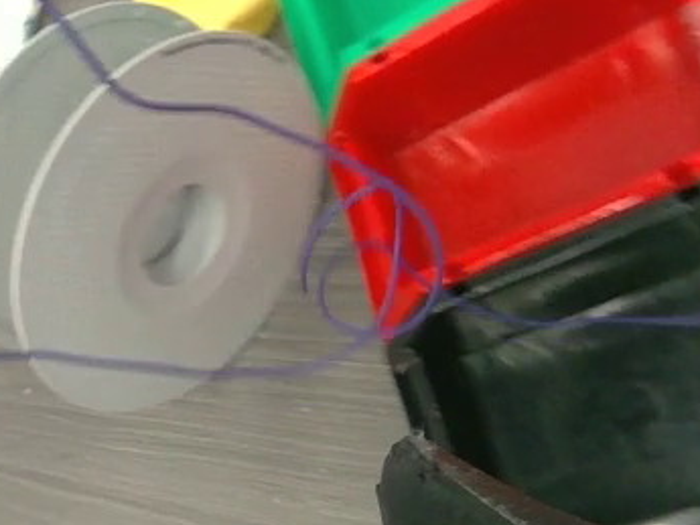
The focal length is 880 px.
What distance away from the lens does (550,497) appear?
1.397 feet

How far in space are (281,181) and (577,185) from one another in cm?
14.3

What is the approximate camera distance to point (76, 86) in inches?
16.35

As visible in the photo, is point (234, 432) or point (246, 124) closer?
point (246, 124)

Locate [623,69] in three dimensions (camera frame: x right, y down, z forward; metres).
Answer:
(0.125, -0.089, 0.466)

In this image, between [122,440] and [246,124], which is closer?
[246,124]

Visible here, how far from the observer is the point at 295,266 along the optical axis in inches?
20.58

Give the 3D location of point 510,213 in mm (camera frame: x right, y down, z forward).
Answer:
(76, -23, 471)

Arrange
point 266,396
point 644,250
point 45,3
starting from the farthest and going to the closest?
point 45,3 > point 266,396 > point 644,250

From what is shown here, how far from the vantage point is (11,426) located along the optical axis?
1.941 feet

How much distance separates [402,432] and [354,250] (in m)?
0.107

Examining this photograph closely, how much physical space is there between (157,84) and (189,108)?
0.082 ft

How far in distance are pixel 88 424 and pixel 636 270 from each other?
0.343 meters

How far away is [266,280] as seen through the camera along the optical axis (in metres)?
0.506

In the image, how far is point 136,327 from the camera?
428 millimetres

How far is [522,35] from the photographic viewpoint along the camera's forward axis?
44.6cm

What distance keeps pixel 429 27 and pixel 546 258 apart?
4.93 inches

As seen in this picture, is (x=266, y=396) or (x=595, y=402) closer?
(x=595, y=402)

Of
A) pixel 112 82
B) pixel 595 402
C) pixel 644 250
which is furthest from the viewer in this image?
pixel 595 402

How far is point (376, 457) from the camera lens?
1.539ft

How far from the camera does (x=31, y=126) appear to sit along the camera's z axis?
1.328 feet

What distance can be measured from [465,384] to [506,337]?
29mm

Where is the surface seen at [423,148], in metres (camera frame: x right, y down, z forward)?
(0.036, -0.060, 0.500)
